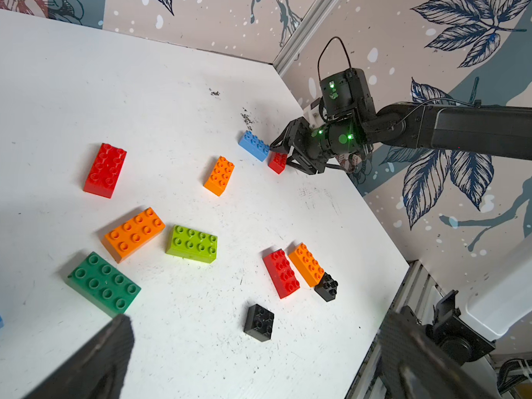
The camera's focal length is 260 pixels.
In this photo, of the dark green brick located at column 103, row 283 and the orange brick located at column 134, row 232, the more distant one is the orange brick.
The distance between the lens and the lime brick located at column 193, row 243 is thirty-four centimetres.
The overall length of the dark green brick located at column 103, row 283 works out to six centimetres.
